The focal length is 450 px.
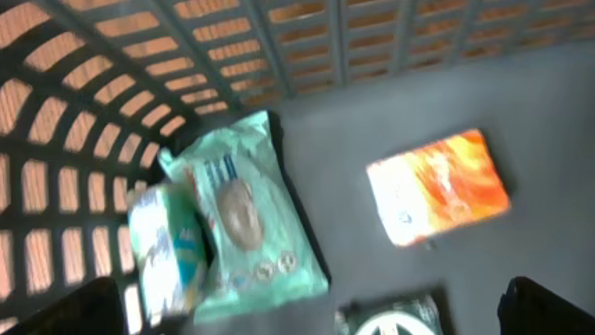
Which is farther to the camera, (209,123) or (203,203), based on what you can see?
(209,123)

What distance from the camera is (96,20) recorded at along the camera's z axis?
0.600ft

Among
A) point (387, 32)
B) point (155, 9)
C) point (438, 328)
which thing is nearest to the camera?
point (155, 9)

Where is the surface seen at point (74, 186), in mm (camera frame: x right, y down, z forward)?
(-118, 10, 242)

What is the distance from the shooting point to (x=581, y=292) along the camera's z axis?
0.935ft

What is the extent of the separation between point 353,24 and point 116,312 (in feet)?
0.575

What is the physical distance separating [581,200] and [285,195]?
194 mm

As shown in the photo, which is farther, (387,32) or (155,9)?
(387,32)

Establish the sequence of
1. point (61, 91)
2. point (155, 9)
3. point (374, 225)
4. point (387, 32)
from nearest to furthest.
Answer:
1. point (155, 9)
2. point (61, 91)
3. point (387, 32)
4. point (374, 225)

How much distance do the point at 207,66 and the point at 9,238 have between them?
4.76 inches

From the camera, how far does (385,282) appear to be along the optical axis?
298 mm

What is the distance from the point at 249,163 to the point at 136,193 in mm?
69

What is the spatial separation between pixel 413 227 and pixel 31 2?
0.233m

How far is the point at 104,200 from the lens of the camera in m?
0.260

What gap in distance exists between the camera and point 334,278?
0.990 feet

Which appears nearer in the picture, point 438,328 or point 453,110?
point 438,328

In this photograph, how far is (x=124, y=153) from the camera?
281mm

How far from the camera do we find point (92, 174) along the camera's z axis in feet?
0.849

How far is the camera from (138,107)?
0.881ft

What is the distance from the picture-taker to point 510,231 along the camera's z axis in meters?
0.294

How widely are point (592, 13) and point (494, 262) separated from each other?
164 millimetres

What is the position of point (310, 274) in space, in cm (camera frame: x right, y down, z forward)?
(0.8, 6.7, 28.8)

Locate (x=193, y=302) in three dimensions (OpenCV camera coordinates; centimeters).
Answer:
(-6.0, 7.8, 26.7)
